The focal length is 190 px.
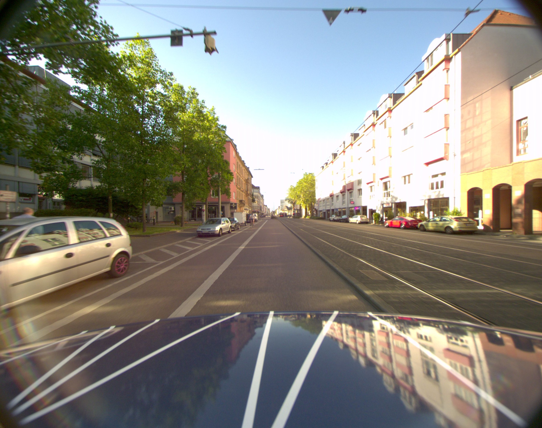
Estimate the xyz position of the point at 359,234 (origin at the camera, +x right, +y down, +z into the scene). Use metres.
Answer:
(5.59, 1.19, 12.10)

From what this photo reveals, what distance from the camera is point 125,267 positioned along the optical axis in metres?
5.22

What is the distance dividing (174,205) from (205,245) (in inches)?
1218

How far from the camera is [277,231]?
51.2 ft

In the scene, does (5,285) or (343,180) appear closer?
(5,285)

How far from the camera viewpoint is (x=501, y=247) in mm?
8180

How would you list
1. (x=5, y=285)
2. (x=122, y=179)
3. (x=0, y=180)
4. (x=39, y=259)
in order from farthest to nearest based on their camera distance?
1. (x=0, y=180)
2. (x=122, y=179)
3. (x=39, y=259)
4. (x=5, y=285)

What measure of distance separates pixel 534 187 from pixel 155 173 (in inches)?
1122

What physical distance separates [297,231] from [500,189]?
18.5 m

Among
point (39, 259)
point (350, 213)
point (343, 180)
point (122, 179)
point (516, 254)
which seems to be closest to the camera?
point (39, 259)

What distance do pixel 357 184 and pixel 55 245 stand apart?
39.5 meters

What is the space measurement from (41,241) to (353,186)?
41103 mm

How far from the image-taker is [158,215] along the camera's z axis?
34795 millimetres

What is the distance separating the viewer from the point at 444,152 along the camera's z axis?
17.6m

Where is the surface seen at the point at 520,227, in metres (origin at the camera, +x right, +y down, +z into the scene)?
(16.47, 0.76, 12.62)

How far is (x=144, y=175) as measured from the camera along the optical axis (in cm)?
1314

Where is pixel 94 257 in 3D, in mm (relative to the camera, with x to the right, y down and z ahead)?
(-3980, 917, 4257)

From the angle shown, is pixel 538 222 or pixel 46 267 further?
pixel 538 222

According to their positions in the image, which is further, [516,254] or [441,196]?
[441,196]

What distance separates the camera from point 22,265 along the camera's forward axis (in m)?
3.09

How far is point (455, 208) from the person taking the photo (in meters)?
16.9

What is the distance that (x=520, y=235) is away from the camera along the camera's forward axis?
12133 mm

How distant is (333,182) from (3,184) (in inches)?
2091
